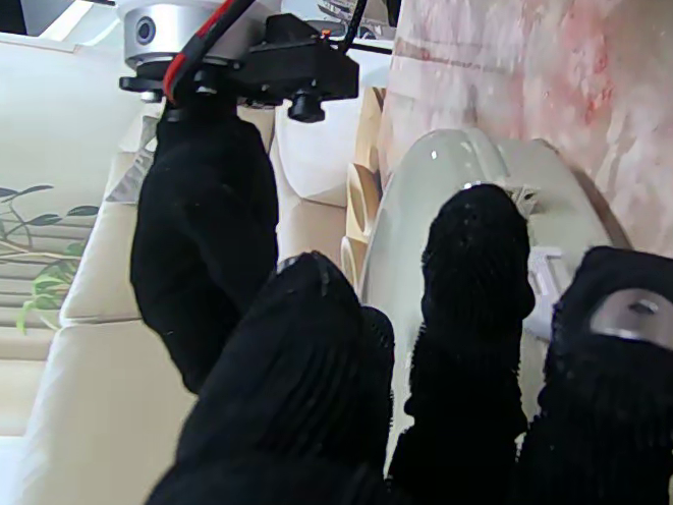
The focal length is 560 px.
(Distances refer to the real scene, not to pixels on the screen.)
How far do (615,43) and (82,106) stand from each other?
35.95 inches

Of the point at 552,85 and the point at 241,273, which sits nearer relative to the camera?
the point at 241,273

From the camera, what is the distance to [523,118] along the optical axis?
1.187 ft

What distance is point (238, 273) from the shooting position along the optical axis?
0.225m

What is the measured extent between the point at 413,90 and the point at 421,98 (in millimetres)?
40

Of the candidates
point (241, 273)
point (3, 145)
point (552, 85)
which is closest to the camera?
point (241, 273)

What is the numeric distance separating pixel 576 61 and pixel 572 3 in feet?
0.128

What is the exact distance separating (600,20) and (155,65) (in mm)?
222

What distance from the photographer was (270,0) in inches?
10.12

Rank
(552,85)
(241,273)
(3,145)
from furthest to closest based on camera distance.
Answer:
1. (3,145)
2. (552,85)
3. (241,273)

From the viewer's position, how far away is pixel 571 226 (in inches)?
8.66

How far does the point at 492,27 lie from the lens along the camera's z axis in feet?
1.409

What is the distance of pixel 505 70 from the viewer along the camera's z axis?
396 millimetres

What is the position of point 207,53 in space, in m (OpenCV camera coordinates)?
(-0.053, -0.084, 0.245)

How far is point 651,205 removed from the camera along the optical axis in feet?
0.748

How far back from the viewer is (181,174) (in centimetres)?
24.1

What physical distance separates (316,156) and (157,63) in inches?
28.49

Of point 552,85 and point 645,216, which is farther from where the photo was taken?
point 552,85

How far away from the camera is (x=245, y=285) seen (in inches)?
8.85

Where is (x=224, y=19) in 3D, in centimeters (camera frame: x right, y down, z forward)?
(-4.6, -9.7, 24.1)

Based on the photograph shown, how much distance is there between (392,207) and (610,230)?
0.107m

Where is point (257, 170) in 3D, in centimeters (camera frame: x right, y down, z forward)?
(-3.5, -3.7, 26.1)
